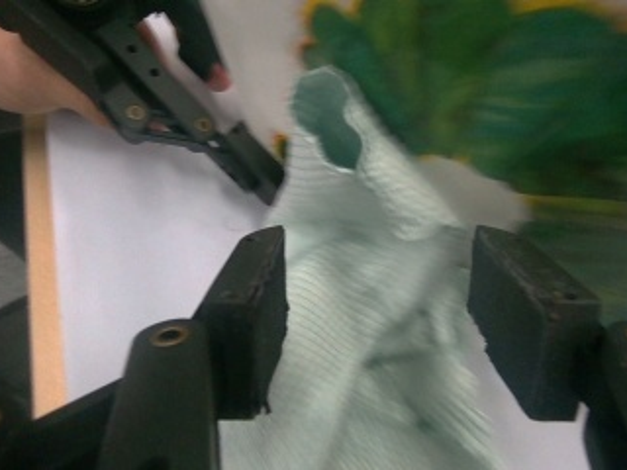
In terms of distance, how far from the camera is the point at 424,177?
9.5 cm

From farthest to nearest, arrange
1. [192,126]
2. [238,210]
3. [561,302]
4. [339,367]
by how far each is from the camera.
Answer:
[238,210] > [192,126] > [339,367] > [561,302]

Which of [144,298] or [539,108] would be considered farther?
[144,298]

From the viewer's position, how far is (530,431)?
128 millimetres

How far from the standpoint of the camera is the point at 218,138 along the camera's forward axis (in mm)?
161

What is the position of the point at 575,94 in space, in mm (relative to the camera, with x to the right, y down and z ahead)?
(46, -25, 71)

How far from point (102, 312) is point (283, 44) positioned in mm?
127

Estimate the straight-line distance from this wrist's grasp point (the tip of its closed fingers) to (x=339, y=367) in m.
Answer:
0.033

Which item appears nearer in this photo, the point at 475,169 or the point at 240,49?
the point at 475,169

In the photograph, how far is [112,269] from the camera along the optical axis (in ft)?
0.602

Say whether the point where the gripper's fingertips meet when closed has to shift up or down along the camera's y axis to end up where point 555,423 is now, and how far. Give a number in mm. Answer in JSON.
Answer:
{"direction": "down", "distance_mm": 53}

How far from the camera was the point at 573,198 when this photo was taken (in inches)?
3.52

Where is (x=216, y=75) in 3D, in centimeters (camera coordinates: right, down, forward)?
(-4.6, -7.7, 20.9)

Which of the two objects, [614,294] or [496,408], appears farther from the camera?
[496,408]

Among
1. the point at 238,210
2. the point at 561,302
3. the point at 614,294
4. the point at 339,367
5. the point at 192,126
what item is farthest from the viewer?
the point at 238,210

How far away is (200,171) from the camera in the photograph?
0.203 metres

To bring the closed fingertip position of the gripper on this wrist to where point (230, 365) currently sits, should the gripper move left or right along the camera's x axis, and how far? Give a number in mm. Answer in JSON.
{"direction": "left", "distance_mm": 30}

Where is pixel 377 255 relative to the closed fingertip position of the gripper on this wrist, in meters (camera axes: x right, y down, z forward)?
(0.003, 0.000, 0.020)

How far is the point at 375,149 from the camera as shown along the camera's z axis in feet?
0.294

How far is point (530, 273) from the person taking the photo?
7.5 centimetres

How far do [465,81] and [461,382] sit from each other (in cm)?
8.0

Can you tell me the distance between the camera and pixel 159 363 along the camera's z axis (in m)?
0.062

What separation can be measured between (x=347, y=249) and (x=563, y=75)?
0.075 meters

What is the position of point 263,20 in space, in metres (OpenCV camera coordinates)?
(-0.012, -0.054, 0.108)

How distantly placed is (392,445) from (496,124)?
3.50 inches

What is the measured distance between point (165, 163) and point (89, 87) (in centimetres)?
6.5

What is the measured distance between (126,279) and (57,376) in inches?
1.68
